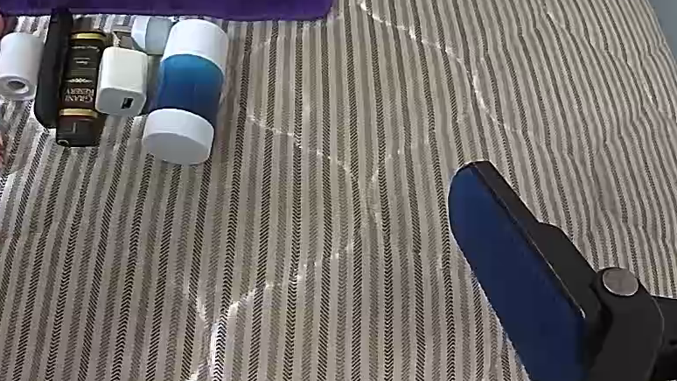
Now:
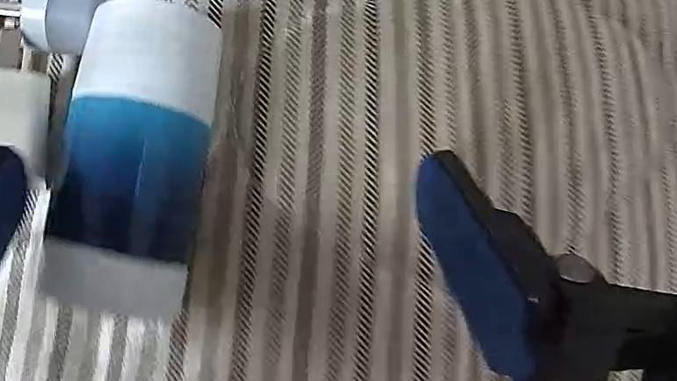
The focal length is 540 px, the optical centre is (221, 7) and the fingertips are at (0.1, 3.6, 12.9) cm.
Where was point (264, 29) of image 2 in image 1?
[246, 47]
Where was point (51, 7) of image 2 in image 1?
[148, 27]
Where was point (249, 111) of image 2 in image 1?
[239, 82]
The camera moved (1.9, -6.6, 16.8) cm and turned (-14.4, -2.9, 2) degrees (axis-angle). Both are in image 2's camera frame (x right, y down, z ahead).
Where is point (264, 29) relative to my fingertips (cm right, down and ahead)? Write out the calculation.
Same point in image 1: (246, 47)
Lens distortion: small
With the camera's turn undone = (246, 47) rotated by (14.4, 2.9, -2) degrees = (273, -91)
Parallax in y = -91 - 29 = -120 px
Pixels from centre = -91 - 7 = -98 px
Depth = (focal length * move down - pixels from centre * move ahead) / parallax = (540 * (-6.6) - (-98) * 16.8) / (-120) = (-3564 - (-1646.4)) / (-120) = -1917.6 / (-120) = 16.0 cm
Right of the camera = (x - centre x) * depth / focal length = (264 - 221) * 16.0 / 540 = 1.3 cm
Down from the camera = (y - centre y) * depth / focal length = (29 - 7) * 16.0 / 540 = 0.7 cm
From the fingertips = (right, down, depth) - fingertips = (1.3, 0.7, 16.0) - (0.1, 3.6, 12.9) = (1.2, -2.9, 3.1) cm
Between the fingers? no
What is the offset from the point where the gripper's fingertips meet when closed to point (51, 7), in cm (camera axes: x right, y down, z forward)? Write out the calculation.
Same point in image 1: (148, 27)
Lens distortion: small
With the camera's turn undone = (148, 27) rotated by (14.4, 2.9, -2) degrees = (173, -108)
Parallax in x = 173 - 51 = 122 px
Pixels from centre = 173 - 221 = -48 px
Depth = (focal length * move right - pixels from centre * move ahead) / parallax = (540 * 1.9 - (-48) * 16.8) / 122 = (1026 - (-806.4)) / 122 = 1832.4 / 122 = 15.0 cm
Right of the camera = (x - centre x) * depth / focal length = (51 - 221) * 15.0 / 540 = -4.7 cm
Down from the camera = (y - centre y) * depth / focal length = (7 - 7) * 15.0 / 540 = 0.0 cm
From the fingertips = (right, down, depth) - fingertips = (-4.7, 0.0, 15.0) - (0.1, 3.6, 12.9) = (-4.8, -3.6, 2.1) cm
Between the fingers? no
